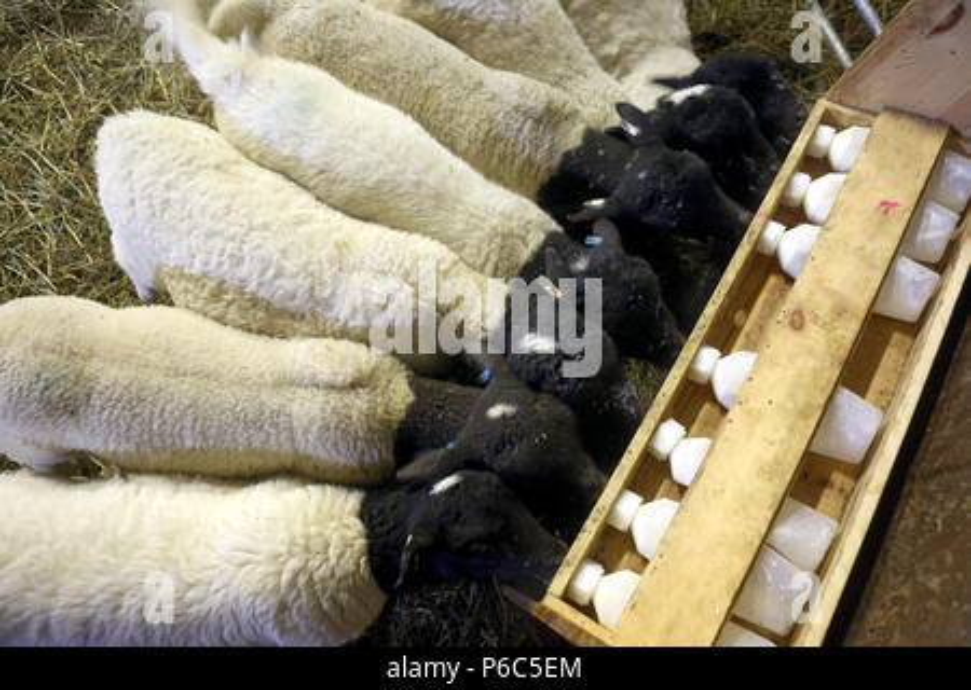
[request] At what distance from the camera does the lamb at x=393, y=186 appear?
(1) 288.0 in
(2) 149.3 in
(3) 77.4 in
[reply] 3
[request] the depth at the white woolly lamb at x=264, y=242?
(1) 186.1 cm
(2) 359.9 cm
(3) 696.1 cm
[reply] 1
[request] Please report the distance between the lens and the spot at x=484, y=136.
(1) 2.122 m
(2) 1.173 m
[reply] 1
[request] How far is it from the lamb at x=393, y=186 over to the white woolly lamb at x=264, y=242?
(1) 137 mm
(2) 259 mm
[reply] 2
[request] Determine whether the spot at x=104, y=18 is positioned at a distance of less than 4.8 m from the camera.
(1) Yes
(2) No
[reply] 1
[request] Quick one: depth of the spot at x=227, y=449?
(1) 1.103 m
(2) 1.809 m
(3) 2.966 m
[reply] 2
